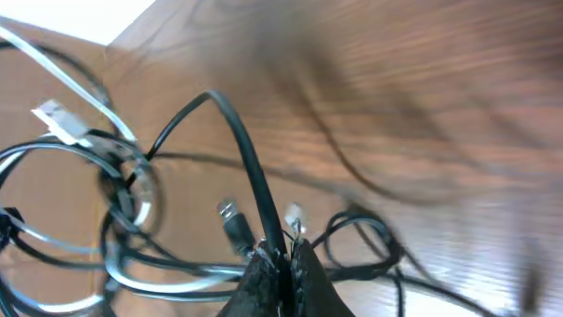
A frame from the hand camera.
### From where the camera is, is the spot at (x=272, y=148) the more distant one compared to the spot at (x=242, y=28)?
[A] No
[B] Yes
A

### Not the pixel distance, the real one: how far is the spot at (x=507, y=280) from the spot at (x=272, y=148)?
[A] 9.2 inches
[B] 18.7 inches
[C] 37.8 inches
A

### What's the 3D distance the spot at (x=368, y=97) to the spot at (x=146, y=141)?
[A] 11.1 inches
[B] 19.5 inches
B

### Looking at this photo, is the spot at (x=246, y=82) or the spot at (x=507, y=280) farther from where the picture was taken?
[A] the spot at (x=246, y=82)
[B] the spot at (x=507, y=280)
A

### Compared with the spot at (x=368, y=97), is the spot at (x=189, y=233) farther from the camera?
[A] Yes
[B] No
A

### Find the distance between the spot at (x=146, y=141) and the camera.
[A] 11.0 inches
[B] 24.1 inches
B

